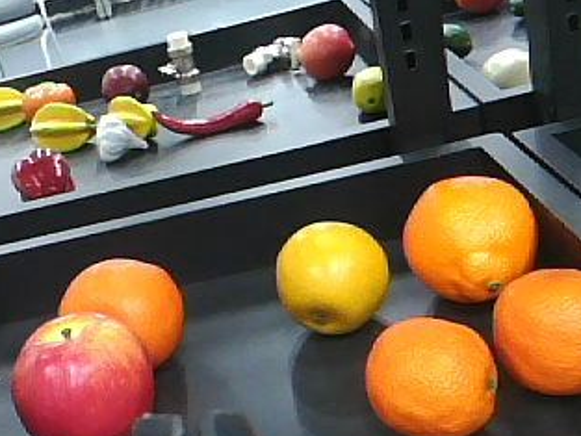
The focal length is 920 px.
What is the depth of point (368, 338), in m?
0.685
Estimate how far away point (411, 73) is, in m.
0.811
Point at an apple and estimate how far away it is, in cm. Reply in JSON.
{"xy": [82, 384], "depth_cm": 59.3}
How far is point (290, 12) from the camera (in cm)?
157.2
